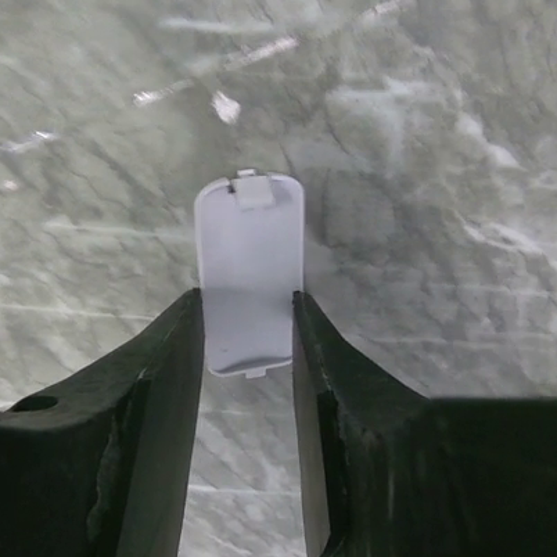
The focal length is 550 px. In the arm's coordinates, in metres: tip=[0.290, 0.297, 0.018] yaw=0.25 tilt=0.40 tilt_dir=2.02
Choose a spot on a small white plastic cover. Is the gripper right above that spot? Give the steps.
Small white plastic cover: at (247, 216)
Going straight down, the gripper lands at: (246, 303)
Gap right in the picture ≈ 0.000 m
Gap up in the picture ≈ 0.026 m
Picture right, in the arm's axes = (cos(yaw), sin(yaw)) = (cos(0.25), sin(0.25)) = (0.969, 0.247)
Picture up, in the arm's axes = (-sin(yaw), cos(yaw)) = (-0.247, 0.969)
Move = gap right * picture right + gap up * picture up = 0.000 * (0.969, 0.247) + 0.026 * (-0.247, 0.969) = (-0.006, 0.025) m
Goal = tip + move = (0.290, 0.297) + (-0.006, 0.025) = (0.284, 0.322) m
Distance to move = sqrt((-0.006)^2 + 0.025^2) = 0.026 m
Lined up (within 0.02 m)? 0.026 >= 0.02, so no
